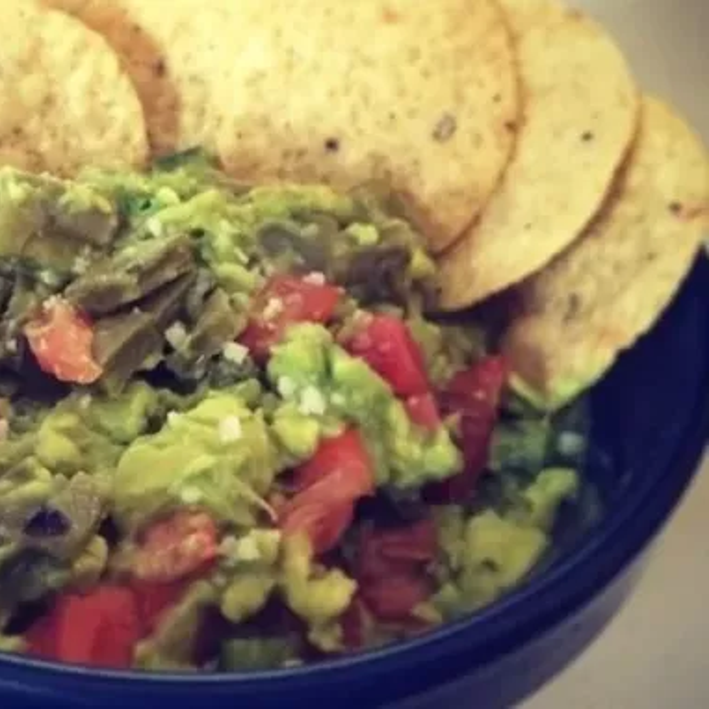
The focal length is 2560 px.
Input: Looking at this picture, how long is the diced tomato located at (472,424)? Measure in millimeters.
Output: about 21 mm
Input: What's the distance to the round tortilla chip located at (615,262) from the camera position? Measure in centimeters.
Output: about 36.2 cm
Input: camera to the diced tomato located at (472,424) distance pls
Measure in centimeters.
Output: about 36.0 cm
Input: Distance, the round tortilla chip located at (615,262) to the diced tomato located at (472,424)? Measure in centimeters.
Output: about 3.1 cm
